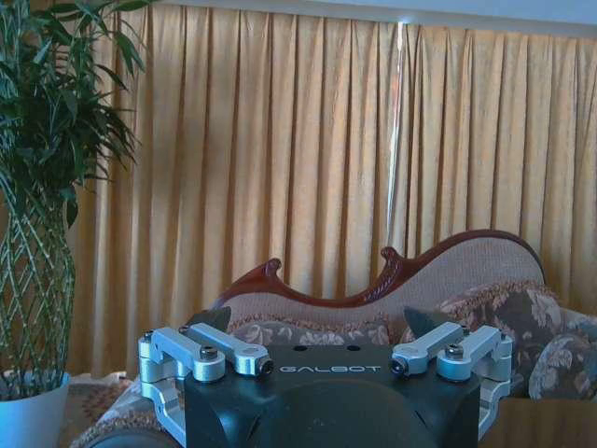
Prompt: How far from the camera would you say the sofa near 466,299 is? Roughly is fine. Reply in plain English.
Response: Approximately 1.6 m.

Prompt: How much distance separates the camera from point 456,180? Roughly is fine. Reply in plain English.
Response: 2.4 m or so.

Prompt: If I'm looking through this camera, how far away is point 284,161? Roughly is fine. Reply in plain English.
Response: About 2.3 m.

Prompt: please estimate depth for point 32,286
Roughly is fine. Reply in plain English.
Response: Maybe 1.5 m.

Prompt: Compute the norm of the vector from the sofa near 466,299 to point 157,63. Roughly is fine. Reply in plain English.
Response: The distance is about 2.1 m.

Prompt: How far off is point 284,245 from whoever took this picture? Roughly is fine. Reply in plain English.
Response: The camera is 2.3 m from point 284,245.

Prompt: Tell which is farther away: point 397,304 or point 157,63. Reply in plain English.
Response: Point 157,63 is the more distant one.

